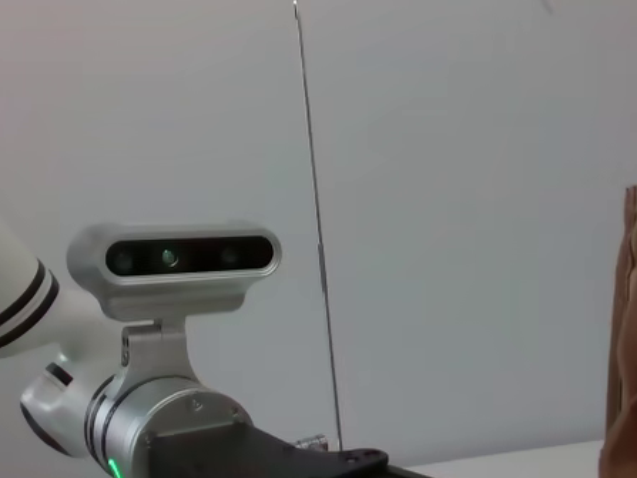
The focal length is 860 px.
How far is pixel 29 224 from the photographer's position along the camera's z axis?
2.497 feet

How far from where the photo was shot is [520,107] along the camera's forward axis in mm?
822

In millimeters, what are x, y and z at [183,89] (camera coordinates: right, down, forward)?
(-120, -133, 781)

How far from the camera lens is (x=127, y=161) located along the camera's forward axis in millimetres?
774

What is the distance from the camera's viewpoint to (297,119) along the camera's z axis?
0.794 meters

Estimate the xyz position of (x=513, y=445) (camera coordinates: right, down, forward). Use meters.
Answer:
(0.187, 0.198, 0.817)

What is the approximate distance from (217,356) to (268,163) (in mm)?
180

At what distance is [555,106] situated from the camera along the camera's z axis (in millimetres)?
826

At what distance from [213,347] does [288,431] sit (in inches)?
4.06

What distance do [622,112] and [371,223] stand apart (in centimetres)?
27.2

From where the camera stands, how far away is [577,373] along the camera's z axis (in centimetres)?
83.1

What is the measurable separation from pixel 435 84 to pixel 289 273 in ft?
0.733

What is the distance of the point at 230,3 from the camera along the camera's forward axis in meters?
0.787

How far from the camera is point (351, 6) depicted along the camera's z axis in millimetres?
801

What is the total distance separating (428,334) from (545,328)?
11.7 centimetres

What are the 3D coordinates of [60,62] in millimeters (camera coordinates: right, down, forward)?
(-221, -152, 767)

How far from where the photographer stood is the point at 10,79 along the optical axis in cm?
76.1

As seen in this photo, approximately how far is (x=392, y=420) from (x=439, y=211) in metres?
0.201
